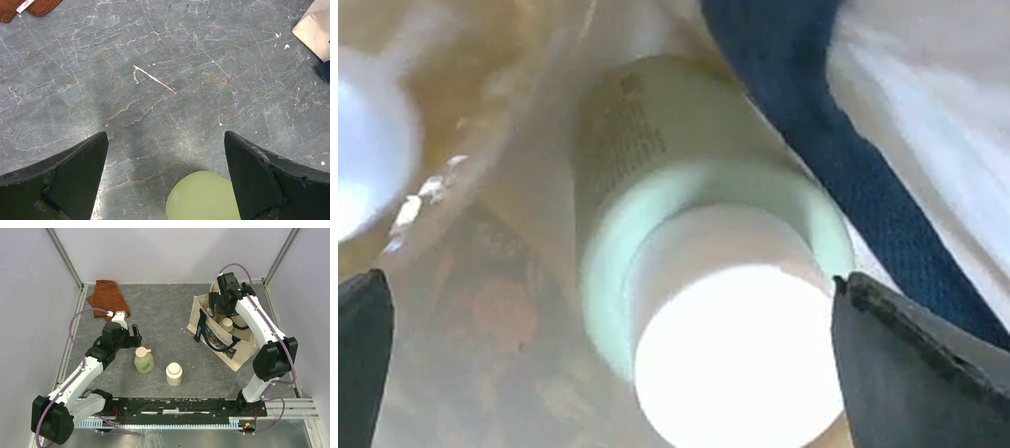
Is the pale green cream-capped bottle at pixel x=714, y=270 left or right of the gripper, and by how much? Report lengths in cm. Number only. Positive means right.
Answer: +2.1
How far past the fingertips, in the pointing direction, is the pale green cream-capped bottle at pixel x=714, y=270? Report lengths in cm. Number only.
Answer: 1.3
